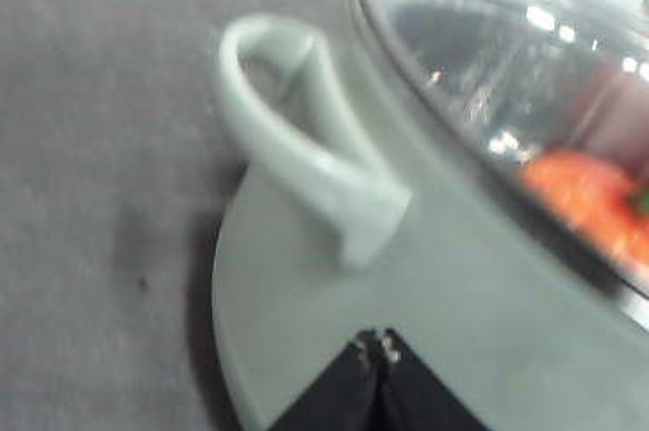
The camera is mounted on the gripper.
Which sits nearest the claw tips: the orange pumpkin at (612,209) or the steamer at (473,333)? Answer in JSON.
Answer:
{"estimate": "steamer"}
